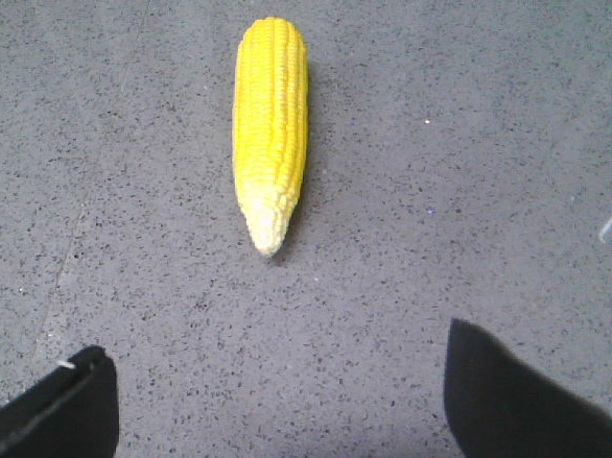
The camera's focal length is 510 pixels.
Euclidean distance to the corn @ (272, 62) from fingertips (m): 0.26
